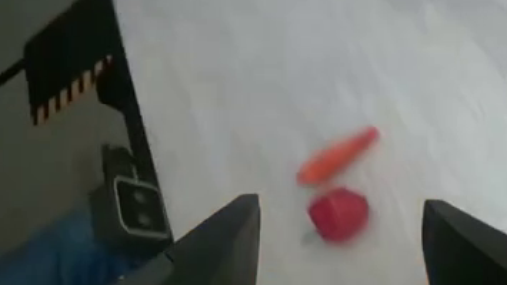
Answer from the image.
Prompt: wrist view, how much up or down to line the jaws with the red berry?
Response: 8.2 centimeters down.

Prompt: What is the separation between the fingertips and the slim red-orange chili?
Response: Close to 18.4 centimeters.

